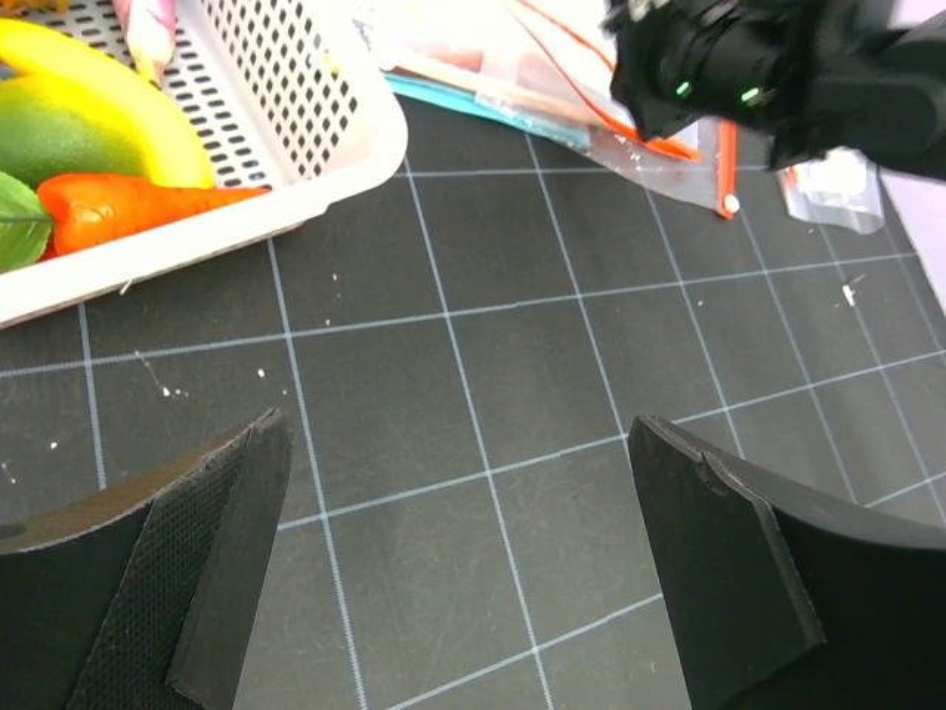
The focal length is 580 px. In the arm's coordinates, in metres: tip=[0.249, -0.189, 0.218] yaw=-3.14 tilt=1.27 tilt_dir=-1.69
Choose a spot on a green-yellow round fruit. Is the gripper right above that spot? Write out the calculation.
Green-yellow round fruit: at (56, 126)
Going straight down, the gripper lands at: (336, 513)
Offset right in the image ≈ -0.151 m
Offset up in the image ≈ 0.155 m
Image right, in the arm's axes = (cos(yaw), sin(yaw)) = (cos(-3.14), sin(-3.14)) = (-1.000, -0.002)
Image up, in the arm's axes = (-sin(yaw), cos(yaw)) = (0.002, -1.000)
Move = offset right * image right + offset up * image up = -0.151 * (-1.000, -0.002) + 0.155 * (0.002, -1.000) = (0.151, -0.155) m
Goal = tip + move = (0.249, -0.189) + (0.151, -0.155) = (0.400, -0.344) m
Length of the move = sqrt(0.151^2 + (-0.155)^2) = 0.216 m
Lined up (within 0.02 m)? 0.216 >= 0.02, so no
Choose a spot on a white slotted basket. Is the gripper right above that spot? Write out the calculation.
White slotted basket: at (287, 99)
Going straight down, the gripper lands at: (336, 513)
Offset right in the image ≈ -0.057 m
Offset up in the image ≈ 0.230 m
Image right, in the arm's axes = (cos(yaw), sin(yaw)) = (cos(-3.14), sin(-3.14)) = (-1.000, -0.002)
Image up, in the arm's axes = (-sin(yaw), cos(yaw)) = (0.002, -1.000)
Move = offset right * image right + offset up * image up = -0.057 * (-1.000, -0.002) + 0.230 * (0.002, -1.000) = (0.057, -0.230) m
Goal = tip + move = (0.249, -0.189) + (0.057, -0.230) = (0.306, -0.419) m
Length of the move = sqrt(0.057^2 + (-0.230)^2) = 0.237 m
Lined up (within 0.02 m)? 0.237 >= 0.02, so no
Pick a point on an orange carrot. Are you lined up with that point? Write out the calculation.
Orange carrot: at (96, 210)
Going straight down, the gripper lands at: (336, 513)
Offset right in the image ≈ -0.126 m
Offset up in the image ≈ 0.113 m
Image right, in the arm's axes = (cos(yaw), sin(yaw)) = (cos(-3.14), sin(-3.14)) = (-1.000, -0.002)
Image up, in the arm's axes = (-sin(yaw), cos(yaw)) = (0.002, -1.000)
Move = offset right * image right + offset up * image up = -0.126 * (-1.000, -0.002) + 0.113 * (0.002, -1.000) = (0.126, -0.113) m
Goal = tip + move = (0.249, -0.189) + (0.126, -0.113) = (0.375, -0.302) m
Length of the move = sqrt(0.126^2 + (-0.113)^2) = 0.169 m
Lined up (within 0.02 m)? 0.169 >= 0.02, so no
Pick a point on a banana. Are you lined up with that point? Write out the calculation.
Banana: at (34, 48)
Going straight down, the gripper lands at: (336, 513)
Offset right in the image ≈ -0.183 m
Offset up in the image ≈ 0.223 m
Image right, in the arm's axes = (cos(yaw), sin(yaw)) = (cos(-3.14), sin(-3.14)) = (-1.000, -0.002)
Image up, in the arm's axes = (-sin(yaw), cos(yaw)) = (0.002, -1.000)
Move = offset right * image right + offset up * image up = -0.183 * (-1.000, -0.002) + 0.223 * (0.002, -1.000) = (0.183, -0.223) m
Goal = tip + move = (0.249, -0.189) + (0.183, -0.223) = (0.432, -0.412) m
Length of the move = sqrt(0.183^2 + (-0.223)^2) = 0.288 m
Lined up (within 0.02 m)? 0.288 >= 0.02, so no
